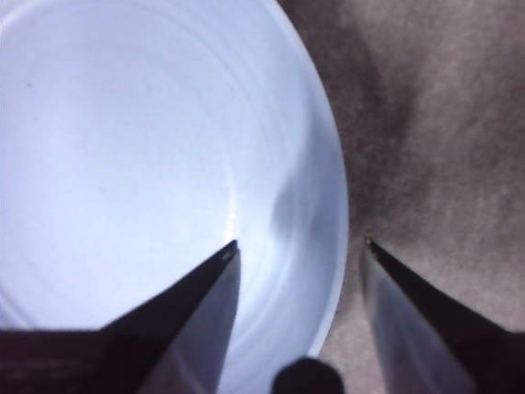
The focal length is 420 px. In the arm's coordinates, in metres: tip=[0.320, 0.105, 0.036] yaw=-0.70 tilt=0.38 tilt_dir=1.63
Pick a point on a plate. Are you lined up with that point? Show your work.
Plate: at (169, 132)
Going straight down, the gripper lands at: (312, 260)
Offset right in the image ≈ -0.056 m
Offset up in the image ≈ 0.040 m
Image right, in the arm's axes = (cos(yaw), sin(yaw)) = (cos(-0.70), sin(-0.70)) = (0.765, -0.644)
Image up, in the arm's axes = (-sin(yaw), cos(yaw)) = (0.644, 0.765)
Move = offset right × image right + offset up × image up = -0.056 × (0.765, -0.644) + 0.040 × (0.644, 0.765) = (-0.017, 0.067) m
Goal = tip + move = (0.320, 0.105) + (-0.017, 0.067) = (0.303, 0.172) m
Length of the move = √((-0.017)² + 0.067²) = 0.069 m
Lined up (within 0.02 m)? 0.069 ≥ 0.02, so no
